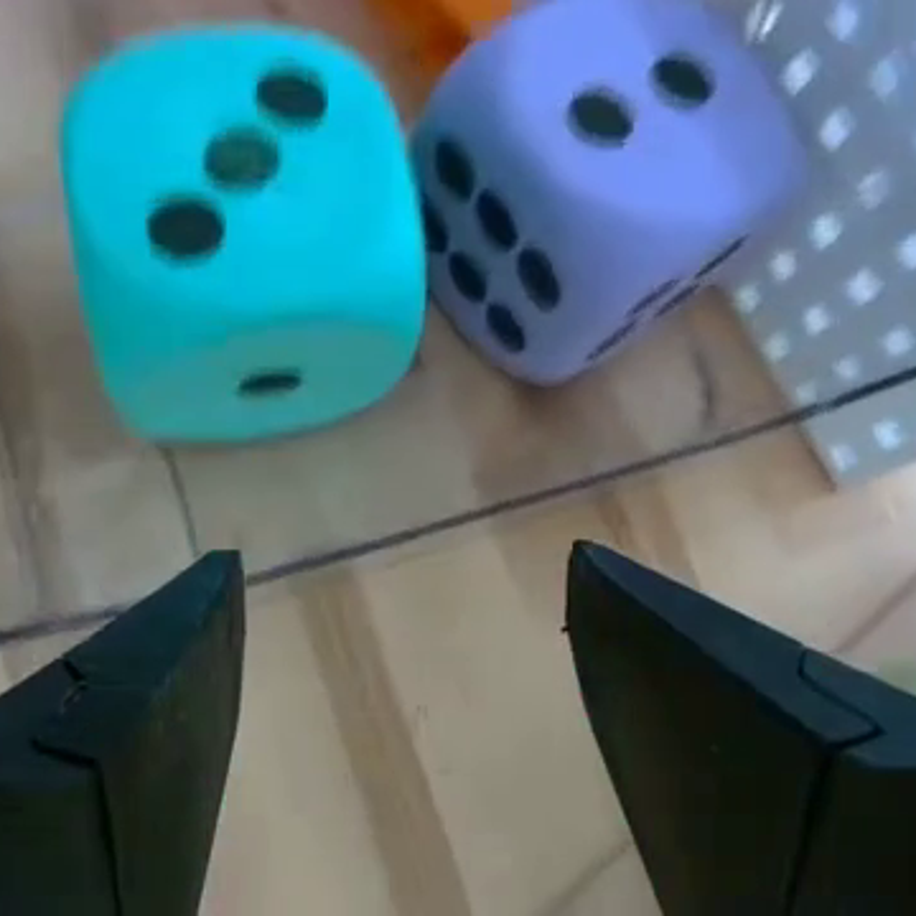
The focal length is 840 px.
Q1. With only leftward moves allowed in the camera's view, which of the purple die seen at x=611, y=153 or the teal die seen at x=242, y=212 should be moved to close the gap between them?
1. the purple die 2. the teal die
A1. 1

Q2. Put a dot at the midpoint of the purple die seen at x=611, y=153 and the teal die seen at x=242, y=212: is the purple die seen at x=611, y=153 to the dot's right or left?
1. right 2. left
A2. 1

